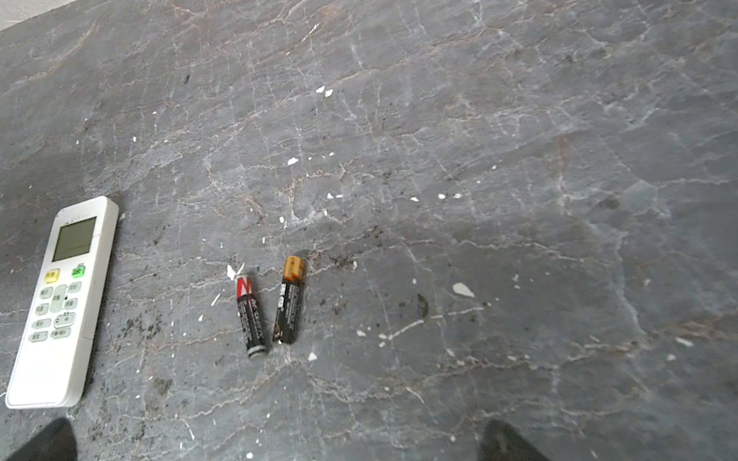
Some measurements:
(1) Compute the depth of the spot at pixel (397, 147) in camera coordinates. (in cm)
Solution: 24.1
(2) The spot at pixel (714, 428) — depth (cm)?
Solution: 17.0
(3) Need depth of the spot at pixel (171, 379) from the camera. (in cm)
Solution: 21.5
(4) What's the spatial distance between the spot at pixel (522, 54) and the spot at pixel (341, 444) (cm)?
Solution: 21.5
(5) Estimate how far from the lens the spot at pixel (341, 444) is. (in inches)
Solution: 7.4
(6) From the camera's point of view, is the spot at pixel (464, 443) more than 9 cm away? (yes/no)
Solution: Yes.
